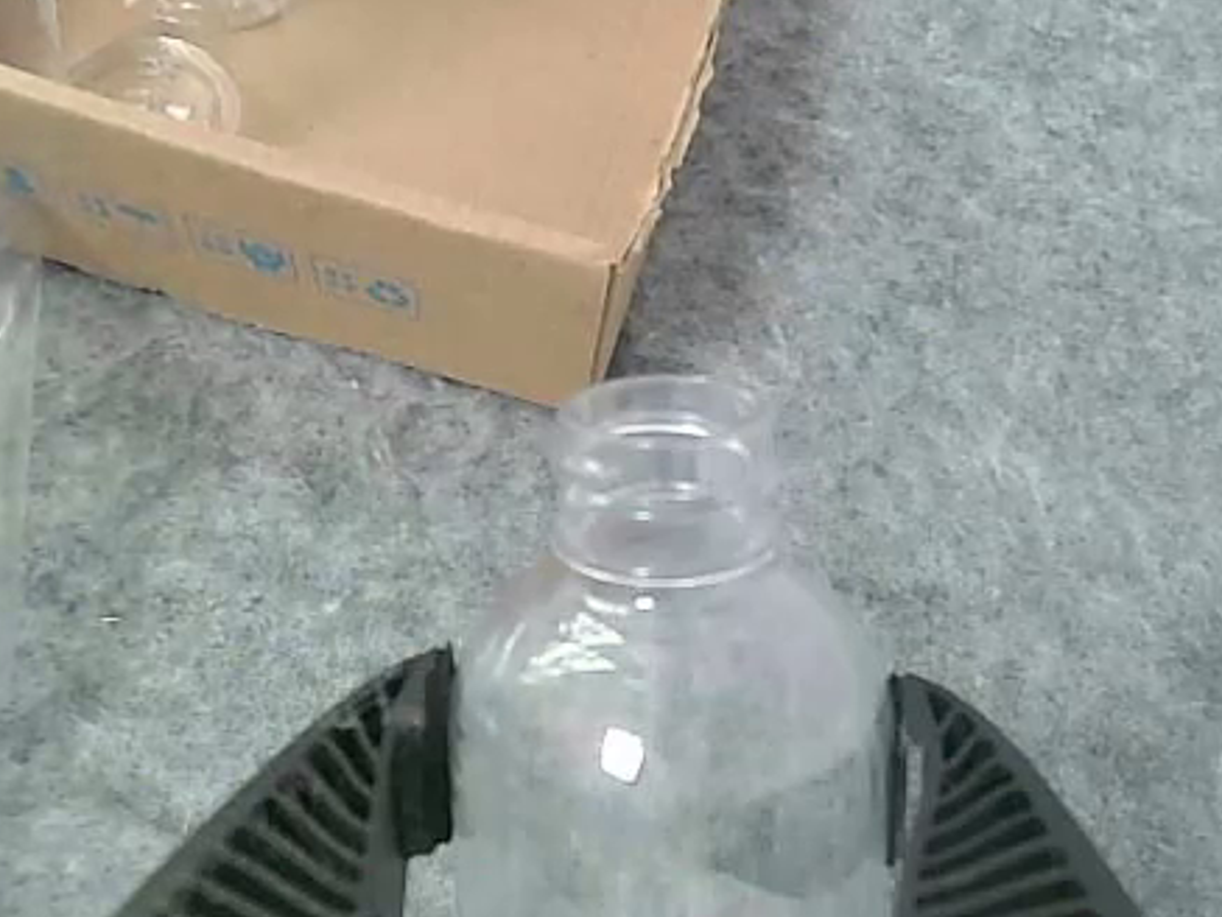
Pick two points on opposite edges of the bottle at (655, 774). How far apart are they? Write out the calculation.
Real size ≈ 4.6 cm
Edge pixels: (457, 774), (887, 774)
Size in the image = 887 − 457 = 430 px
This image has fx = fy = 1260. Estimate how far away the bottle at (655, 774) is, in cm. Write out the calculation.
Distance from the camera = focal length × real size / size in the image = 1260 × 4.6 / 430 = 13.5 cm
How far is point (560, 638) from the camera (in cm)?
13.8
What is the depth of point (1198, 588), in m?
0.245
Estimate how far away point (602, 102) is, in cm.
28.7
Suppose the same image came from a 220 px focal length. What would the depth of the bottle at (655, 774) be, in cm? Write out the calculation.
Distance from the camera = focal length × real size / size in the image = 220 × 4.6 / 430 = 2.4 cm
